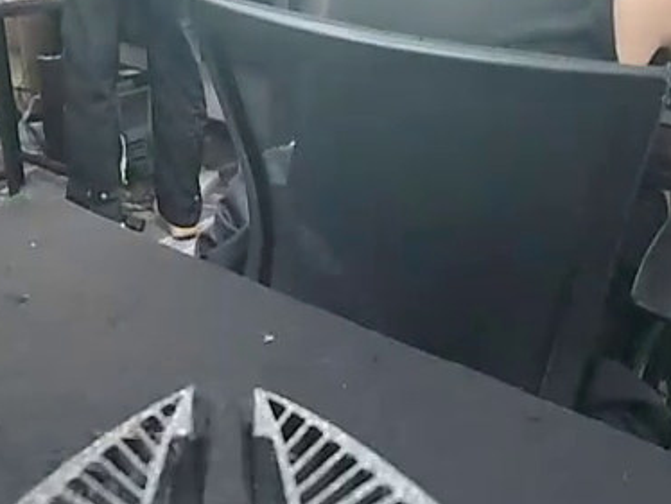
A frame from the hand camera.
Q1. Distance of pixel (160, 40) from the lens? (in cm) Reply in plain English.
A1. Measured from the camera, pixel (160, 40) is 200.2 centimeters away.

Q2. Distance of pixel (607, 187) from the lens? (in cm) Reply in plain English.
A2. Measured from the camera, pixel (607, 187) is 72.1 centimeters away.

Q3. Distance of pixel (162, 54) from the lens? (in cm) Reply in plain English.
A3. Measured from the camera, pixel (162, 54) is 202.7 centimeters away.

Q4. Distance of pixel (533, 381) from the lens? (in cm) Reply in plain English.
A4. Measured from the camera, pixel (533, 381) is 81.2 centimeters away.

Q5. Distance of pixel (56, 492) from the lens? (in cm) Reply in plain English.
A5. Measured from the camera, pixel (56, 492) is 10.2 centimeters away.

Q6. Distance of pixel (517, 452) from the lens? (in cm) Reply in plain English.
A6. Measured from the camera, pixel (517, 452) is 48.5 centimeters away.

